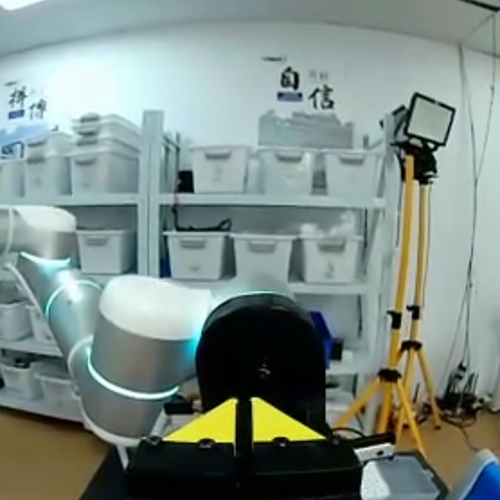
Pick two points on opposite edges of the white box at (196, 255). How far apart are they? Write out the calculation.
Real size: about 25.8 cm
Endpoints: (169, 255), (223, 255)
Apparent size = 223 - 169 = 54 px
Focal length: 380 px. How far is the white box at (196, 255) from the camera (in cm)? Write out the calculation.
Distance = focal length * real size / apparent size = 380 * 25.8 / 54 = 181.6 cm
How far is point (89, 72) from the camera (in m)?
2.256
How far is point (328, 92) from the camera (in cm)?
222.0
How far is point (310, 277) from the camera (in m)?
1.788
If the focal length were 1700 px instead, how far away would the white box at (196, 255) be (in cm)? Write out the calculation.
Distance = focal length * real size / apparent size = 1700 * 25.8 / 54 = 812.2 cm
